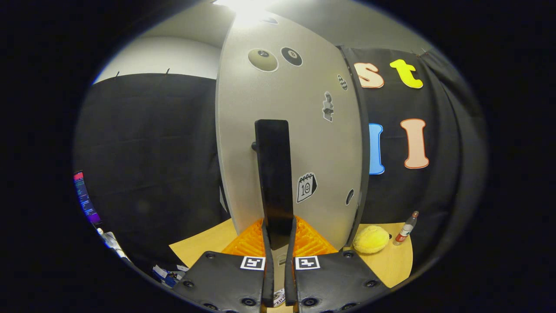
[request] Please tell me the depth of the spot at pixel (277, 175) as seen from the camera.
A. 12.8 cm
B. 26.9 cm
[reply] A. 12.8 cm
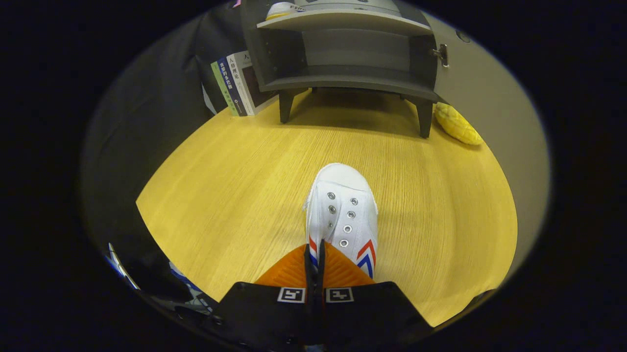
[request] Please tell me the depth of the white canvas shoe seen at (343, 205) as seen from the camera.
A. 15.7 cm
B. 7.9 cm
[reply] A. 15.7 cm
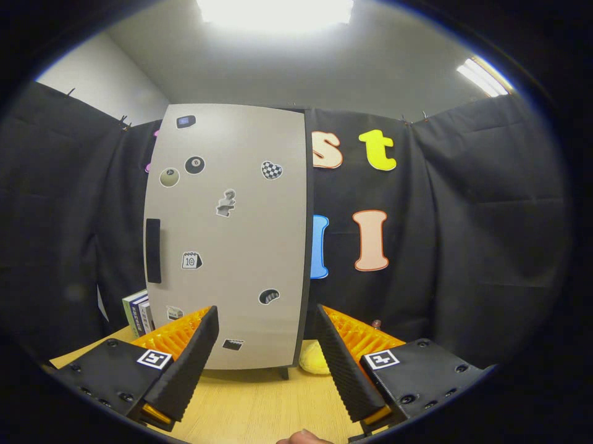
[request] Please tell me the depth of the spot at pixel (397, 158) as seen from the camera.
A. 90.8 cm
B. 57.0 cm
[reply] A. 90.8 cm
